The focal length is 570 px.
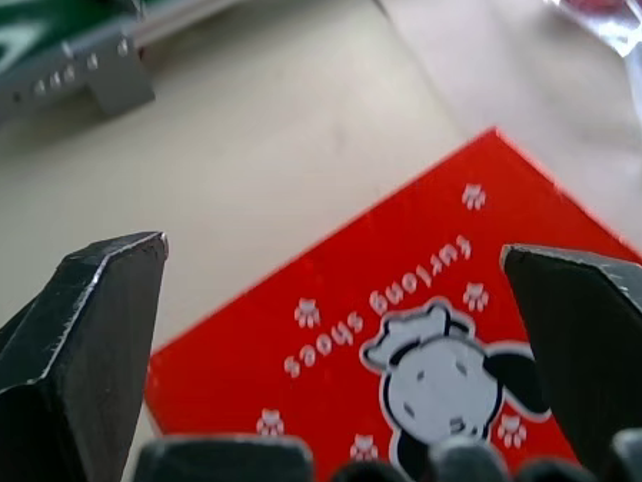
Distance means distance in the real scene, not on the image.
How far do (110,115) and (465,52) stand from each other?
0.788 ft

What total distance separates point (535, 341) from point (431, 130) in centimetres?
27.3

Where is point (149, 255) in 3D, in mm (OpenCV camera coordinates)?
(-29, 3, 95)

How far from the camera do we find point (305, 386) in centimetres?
20.9

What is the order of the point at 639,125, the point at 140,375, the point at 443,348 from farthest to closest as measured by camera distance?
the point at 639,125 → the point at 443,348 → the point at 140,375

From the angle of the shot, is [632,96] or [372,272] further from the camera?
[632,96]

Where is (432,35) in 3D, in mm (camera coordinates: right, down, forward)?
(77, -141, 390)

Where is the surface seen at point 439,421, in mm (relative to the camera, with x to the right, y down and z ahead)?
(42, 63, 202)

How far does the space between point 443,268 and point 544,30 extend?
0.229 m

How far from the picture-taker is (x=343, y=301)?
22.3cm

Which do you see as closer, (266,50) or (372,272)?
(372,272)

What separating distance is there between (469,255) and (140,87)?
0.865 ft

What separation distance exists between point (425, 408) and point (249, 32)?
0.302 meters

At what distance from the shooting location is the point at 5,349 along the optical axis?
0.060 metres

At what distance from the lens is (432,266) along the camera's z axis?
22.8 centimetres

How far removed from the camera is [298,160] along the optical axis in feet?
1.148

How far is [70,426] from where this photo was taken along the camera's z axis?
59 mm

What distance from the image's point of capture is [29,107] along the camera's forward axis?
36.1cm

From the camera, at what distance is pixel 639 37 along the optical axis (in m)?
0.350

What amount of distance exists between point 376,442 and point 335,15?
0.313m

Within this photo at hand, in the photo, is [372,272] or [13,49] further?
[13,49]

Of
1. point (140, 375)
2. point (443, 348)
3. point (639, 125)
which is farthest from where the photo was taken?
point (639, 125)

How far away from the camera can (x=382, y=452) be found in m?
0.199
